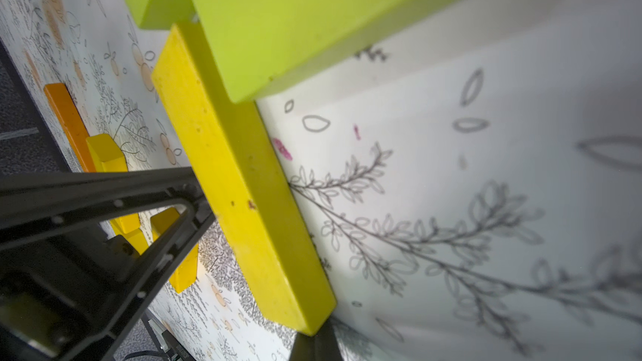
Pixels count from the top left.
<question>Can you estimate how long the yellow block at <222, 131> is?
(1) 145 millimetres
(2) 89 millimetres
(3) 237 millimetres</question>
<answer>2</answer>
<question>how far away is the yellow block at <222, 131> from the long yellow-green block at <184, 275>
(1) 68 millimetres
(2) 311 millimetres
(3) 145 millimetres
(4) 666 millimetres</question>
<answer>3</answer>
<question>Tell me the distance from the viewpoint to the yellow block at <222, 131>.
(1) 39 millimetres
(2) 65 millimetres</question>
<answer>2</answer>
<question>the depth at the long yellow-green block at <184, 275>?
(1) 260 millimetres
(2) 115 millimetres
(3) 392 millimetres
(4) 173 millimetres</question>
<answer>4</answer>
